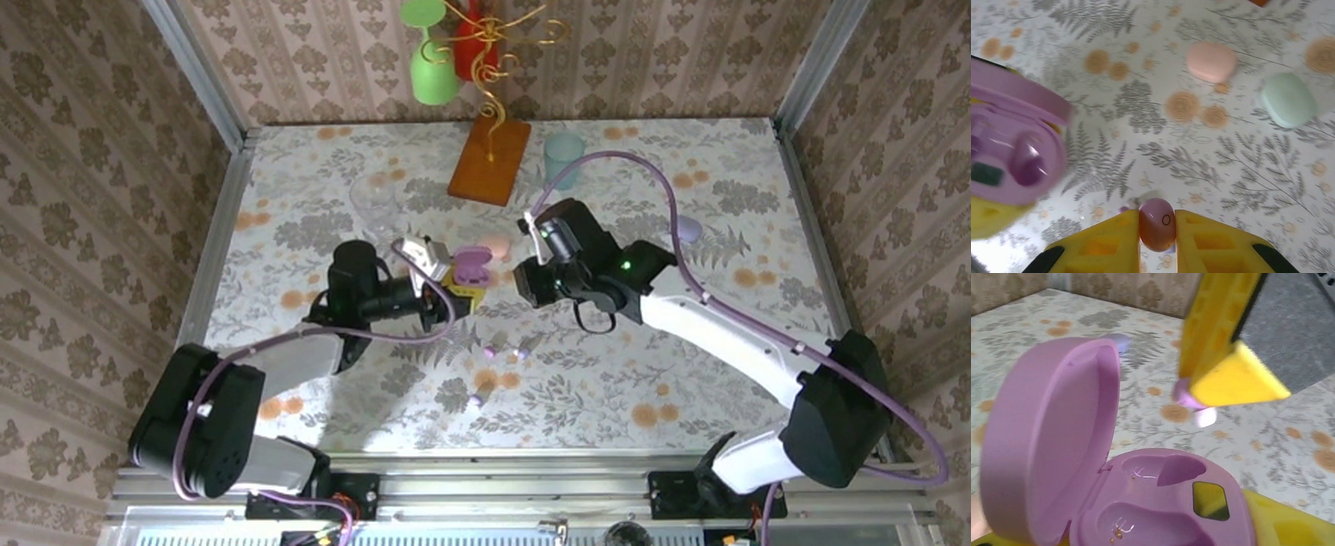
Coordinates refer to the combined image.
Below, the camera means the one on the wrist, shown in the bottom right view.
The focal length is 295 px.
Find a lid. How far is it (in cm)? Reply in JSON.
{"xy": [1052, 438], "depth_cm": 6.5}
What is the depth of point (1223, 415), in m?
0.41
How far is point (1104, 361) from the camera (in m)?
0.09
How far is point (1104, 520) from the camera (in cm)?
6.3
